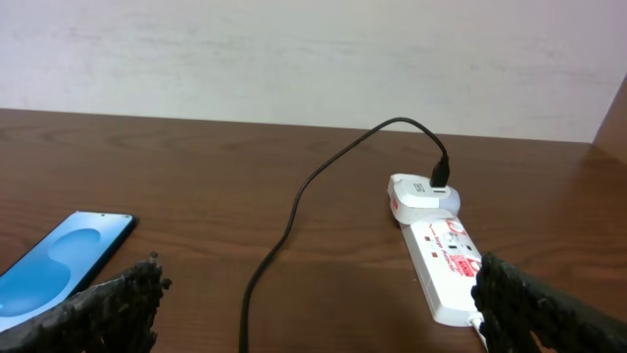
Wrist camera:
Horizontal alignment with the phone at [53, 273] requires moving which way, left or right?
Options: left | right
left
what's the forward distance to the phone at [53, 273] from the fingertips along the approach axis
Options: 0.145 meters | 0.270 meters
0.145 meters
